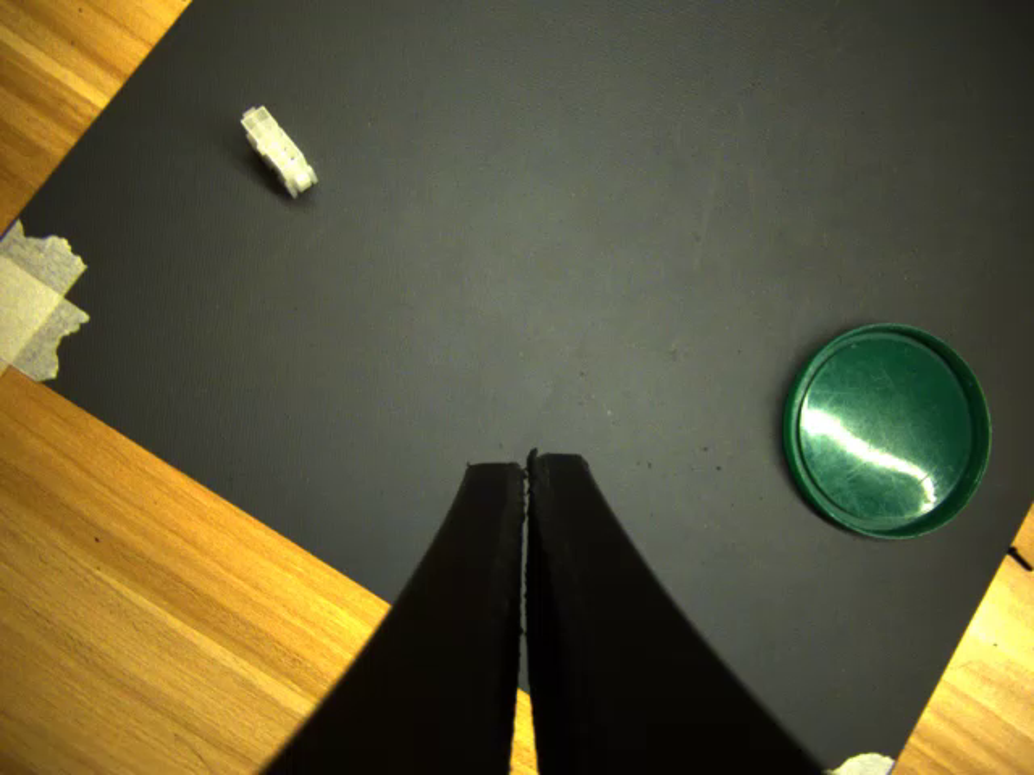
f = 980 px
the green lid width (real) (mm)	78
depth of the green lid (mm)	381
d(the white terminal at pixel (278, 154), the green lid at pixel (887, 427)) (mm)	248
